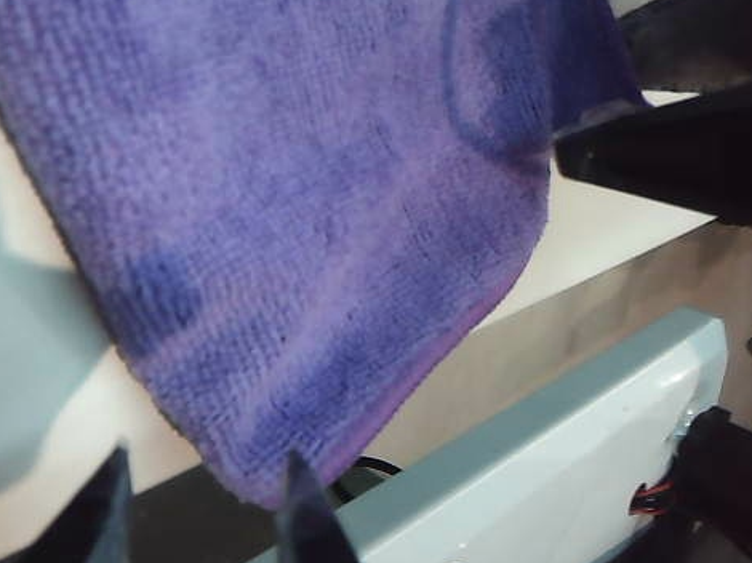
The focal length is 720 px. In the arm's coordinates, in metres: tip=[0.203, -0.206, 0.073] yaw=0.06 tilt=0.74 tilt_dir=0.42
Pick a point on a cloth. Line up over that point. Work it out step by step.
Cloth: pixel (280, 120)
Spot straight below the gripper: (54, 342)
Gap right in the image ≈ 0.045 m
Gap up in the image ≈ 0.036 m
Image right, in the arm's axes = (cos(yaw), sin(yaw)) = (cos(0.06), sin(0.06)) = (0.998, 0.060)
Image up, in the arm's axes = (-sin(yaw), cos(yaw)) = (-0.060, 0.998)
Move = gap right × image right + gap up × image up = 0.045 × (0.998, 0.060) + 0.036 × (-0.060, 0.998) = (0.043, 0.039) m
Goal = tip + move = (0.203, -0.206) + (0.043, 0.039) = (0.246, -0.167) m
Distance to move = √(0.043² + 0.039²) = 0.058 m
Already lined up (within 0.02 m)? 0.058 ≥ 0.02, so no
